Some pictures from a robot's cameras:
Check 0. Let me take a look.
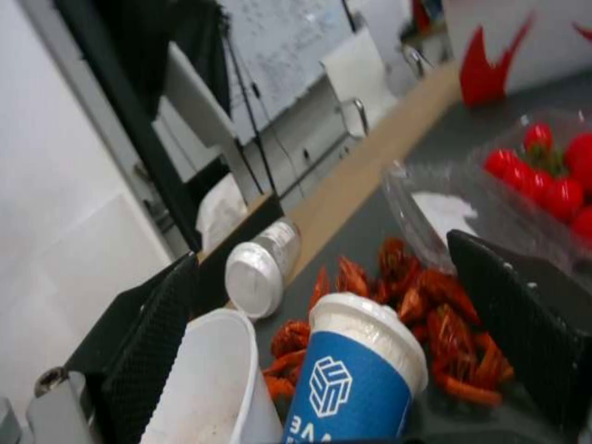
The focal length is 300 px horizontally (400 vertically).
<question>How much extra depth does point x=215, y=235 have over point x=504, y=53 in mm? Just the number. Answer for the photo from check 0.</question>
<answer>130</answer>
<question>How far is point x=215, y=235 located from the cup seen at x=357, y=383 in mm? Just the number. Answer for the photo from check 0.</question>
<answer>465</answer>
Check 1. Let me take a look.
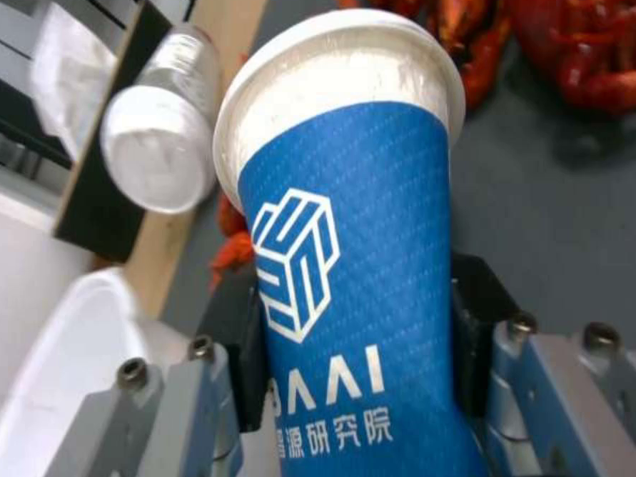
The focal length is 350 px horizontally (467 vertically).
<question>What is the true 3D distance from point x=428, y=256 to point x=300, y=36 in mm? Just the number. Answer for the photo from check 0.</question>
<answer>2701</answer>
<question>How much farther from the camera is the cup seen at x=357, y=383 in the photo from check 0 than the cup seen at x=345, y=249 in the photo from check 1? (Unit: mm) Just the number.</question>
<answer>105</answer>
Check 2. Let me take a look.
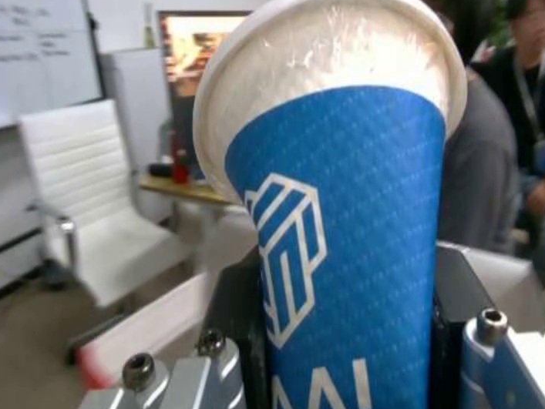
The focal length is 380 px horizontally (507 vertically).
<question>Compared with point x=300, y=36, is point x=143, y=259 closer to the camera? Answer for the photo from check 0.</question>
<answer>Yes.</answer>
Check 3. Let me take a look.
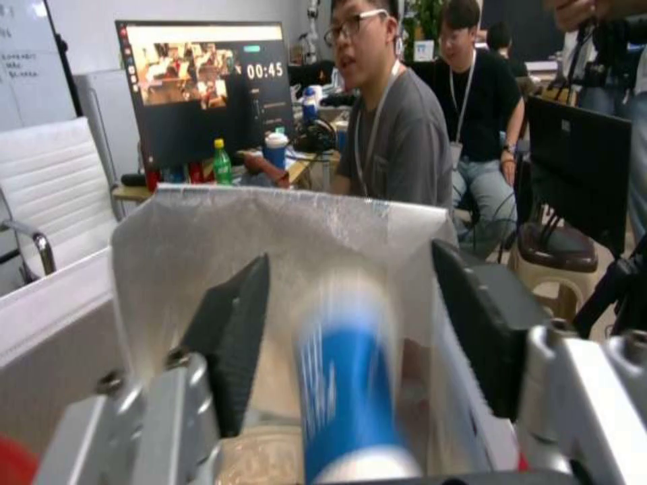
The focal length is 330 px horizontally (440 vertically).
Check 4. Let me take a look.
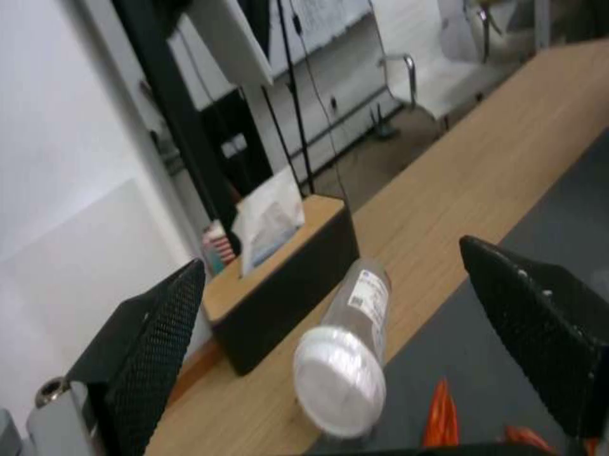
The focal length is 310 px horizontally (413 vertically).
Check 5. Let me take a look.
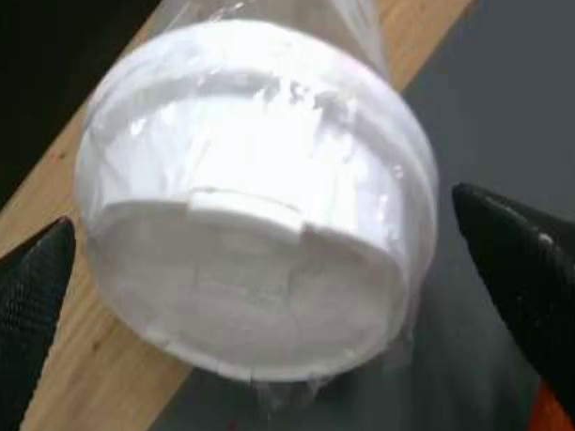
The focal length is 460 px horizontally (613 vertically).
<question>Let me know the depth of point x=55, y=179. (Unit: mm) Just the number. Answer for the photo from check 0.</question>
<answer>519</answer>
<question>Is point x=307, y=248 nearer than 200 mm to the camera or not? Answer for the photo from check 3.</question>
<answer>No.</answer>
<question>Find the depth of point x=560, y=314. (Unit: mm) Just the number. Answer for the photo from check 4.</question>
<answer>75</answer>
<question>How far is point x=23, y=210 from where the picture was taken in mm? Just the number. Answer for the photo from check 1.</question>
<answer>389</answer>
